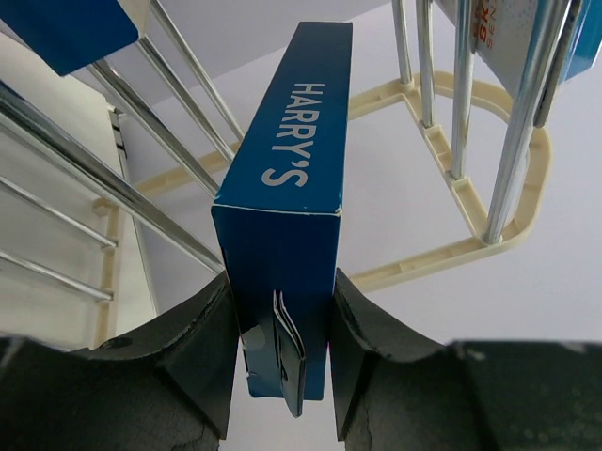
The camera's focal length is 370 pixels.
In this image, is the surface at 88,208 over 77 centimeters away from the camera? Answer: No
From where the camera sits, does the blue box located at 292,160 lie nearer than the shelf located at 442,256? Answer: Yes
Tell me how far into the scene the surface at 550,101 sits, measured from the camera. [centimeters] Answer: 14.1 centimeters
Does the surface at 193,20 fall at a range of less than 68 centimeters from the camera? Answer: Yes
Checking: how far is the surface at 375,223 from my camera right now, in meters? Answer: 0.458 meters
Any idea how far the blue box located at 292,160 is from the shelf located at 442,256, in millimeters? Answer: 190 millimeters
